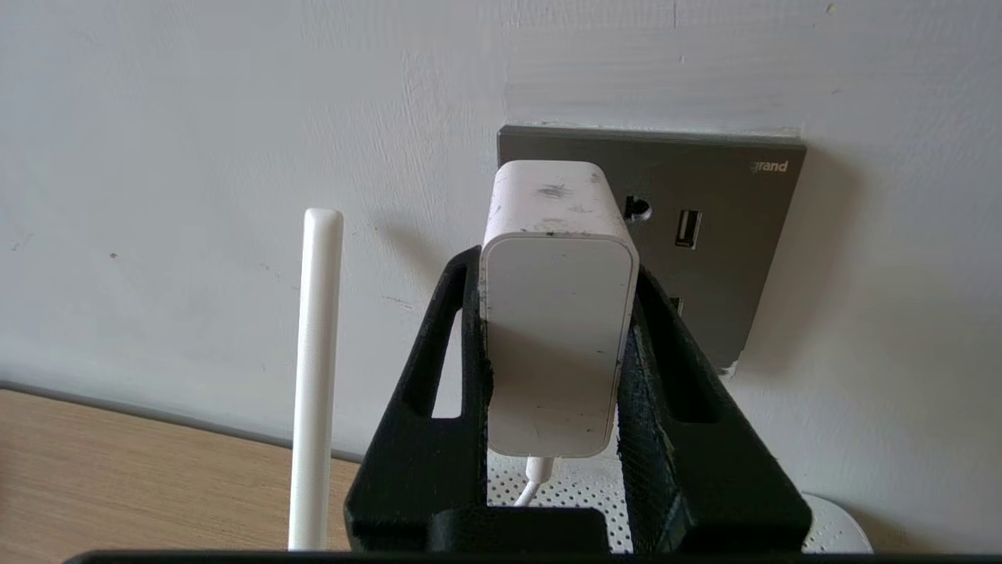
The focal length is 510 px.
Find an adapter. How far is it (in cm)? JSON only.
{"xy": [557, 314], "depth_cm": 10.0}
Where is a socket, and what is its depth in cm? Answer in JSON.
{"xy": [708, 236], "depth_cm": 14.7}
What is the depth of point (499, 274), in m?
0.10
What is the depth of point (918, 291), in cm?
14.7
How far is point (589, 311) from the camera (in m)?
0.10
